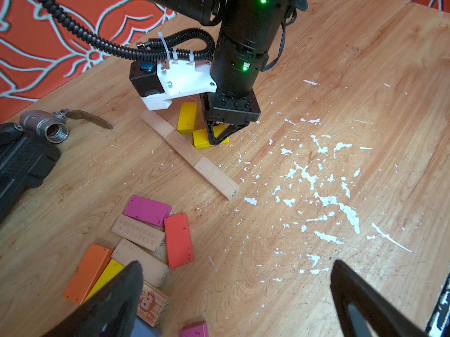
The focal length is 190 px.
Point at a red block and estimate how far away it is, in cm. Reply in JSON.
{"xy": [179, 239], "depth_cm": 24.9}
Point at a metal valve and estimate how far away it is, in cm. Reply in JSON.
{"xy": [47, 128], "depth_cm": 32.0}
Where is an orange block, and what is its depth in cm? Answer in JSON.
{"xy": [87, 273], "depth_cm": 24.1}
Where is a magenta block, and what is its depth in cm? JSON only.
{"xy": [147, 209], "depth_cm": 27.1}
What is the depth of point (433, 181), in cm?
27.3
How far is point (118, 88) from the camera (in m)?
0.407
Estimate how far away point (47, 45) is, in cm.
39.3
